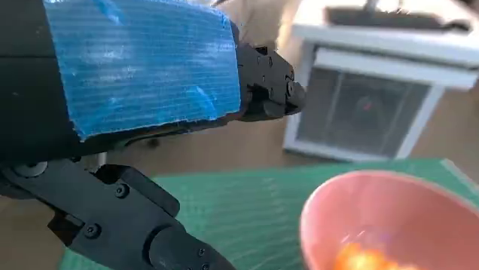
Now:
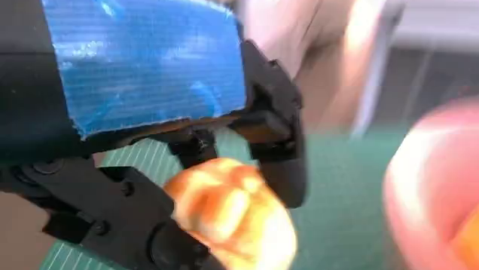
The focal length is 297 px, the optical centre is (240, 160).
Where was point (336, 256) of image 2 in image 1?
[279, 255]
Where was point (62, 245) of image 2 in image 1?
[69, 267]
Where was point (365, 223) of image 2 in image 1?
[298, 229]
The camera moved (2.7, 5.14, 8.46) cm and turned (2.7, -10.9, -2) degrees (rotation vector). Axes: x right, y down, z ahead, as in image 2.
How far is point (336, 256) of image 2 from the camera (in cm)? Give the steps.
In image 1: (279, 255)
Lens distortion: small
Corrected for the turn = (279, 255) rotated by (-2.7, 10.9, 2) degrees = (336, 278)
Parallax in y = 278 − 256 = 22 px
Pixels from centre = 278 − 160 = 118 px
Depth = (focal length × move down − pixels from centre × move ahead) ÷ parallax = (297 × 5.14 − 118 × 8.46) ÷ 22 = (1526.58 − 998.28) ÷ 22 = 528.3 ÷ 22 = 24.0 cm
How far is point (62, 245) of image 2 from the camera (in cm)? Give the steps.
In image 1: (69, 267)
Lens distortion: small
Corrected for the turn = (69, 267) rotated by (-2.7, 10.9, 2) degrees = (132, 268)
Parallax in x = 132 − 62 = 70 px
Pixels from centre = 132 − 240 = -108 px
Depth = (focal length × move right − pixels from centre × move ahead) ÷ parallax = (297 × 2.7 − (-108) × 8.46) ÷ 70 = (801.9 − (-913.68)) ÷ 70 = 1715.58 ÷ 70 = 24.5 cm
